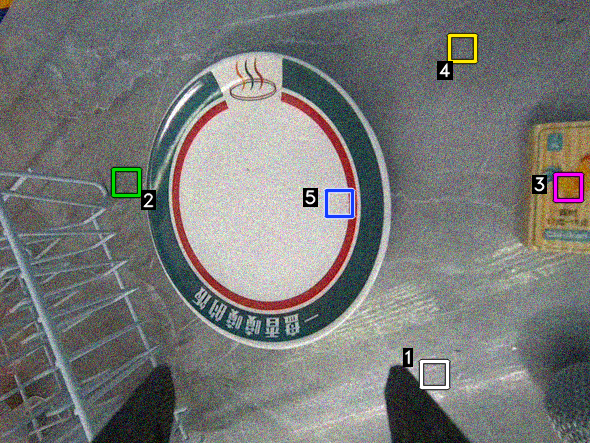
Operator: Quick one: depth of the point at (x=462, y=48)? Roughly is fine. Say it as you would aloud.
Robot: Seven inches
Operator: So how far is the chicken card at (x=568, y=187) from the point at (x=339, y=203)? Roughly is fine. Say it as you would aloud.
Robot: Four inches
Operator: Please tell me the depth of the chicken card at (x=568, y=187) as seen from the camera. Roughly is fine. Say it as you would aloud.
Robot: Six inches
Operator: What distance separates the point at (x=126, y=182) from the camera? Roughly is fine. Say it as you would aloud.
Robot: Eleven inches
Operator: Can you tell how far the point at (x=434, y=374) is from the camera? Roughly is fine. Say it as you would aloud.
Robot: Eight inches
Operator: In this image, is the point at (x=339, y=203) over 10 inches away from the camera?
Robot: No
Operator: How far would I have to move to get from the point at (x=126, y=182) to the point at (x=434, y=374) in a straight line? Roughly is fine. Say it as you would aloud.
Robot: Eleven inches
